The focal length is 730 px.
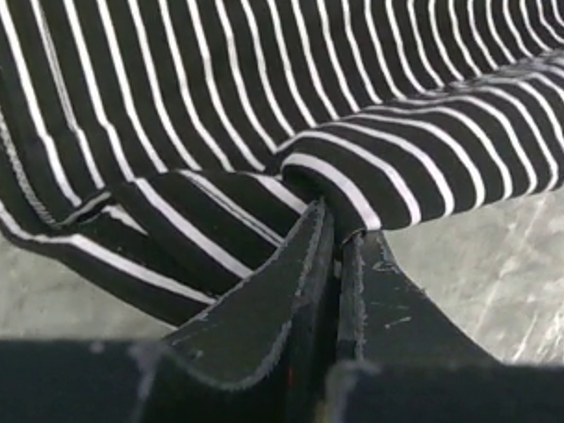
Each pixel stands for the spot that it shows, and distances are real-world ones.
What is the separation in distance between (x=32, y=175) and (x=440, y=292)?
6.73 inches

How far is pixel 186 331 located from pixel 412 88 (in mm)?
196

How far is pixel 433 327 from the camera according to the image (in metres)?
0.09

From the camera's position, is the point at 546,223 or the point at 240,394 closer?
the point at 240,394

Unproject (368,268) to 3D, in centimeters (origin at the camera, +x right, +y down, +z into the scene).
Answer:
(1.3, 0.8, 10.8)

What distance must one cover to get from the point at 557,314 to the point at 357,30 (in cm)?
17.6

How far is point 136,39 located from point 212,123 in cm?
3.6

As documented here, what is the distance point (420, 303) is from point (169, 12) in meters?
0.17

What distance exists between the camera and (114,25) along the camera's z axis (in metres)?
0.23

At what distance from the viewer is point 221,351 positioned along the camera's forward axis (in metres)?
0.08

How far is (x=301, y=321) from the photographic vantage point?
8.9cm

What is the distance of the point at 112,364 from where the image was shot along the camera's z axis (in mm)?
36

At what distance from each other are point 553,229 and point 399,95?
0.12 metres

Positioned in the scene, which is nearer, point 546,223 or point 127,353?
point 127,353

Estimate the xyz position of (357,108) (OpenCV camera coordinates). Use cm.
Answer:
(2.7, -3.7, 25.8)

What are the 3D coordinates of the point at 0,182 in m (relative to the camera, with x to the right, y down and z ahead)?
(-0.085, -0.009, 0.233)

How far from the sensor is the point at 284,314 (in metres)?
0.09

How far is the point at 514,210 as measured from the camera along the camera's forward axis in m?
0.32

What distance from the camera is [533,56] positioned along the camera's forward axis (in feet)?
0.92

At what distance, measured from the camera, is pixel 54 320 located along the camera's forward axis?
252 millimetres
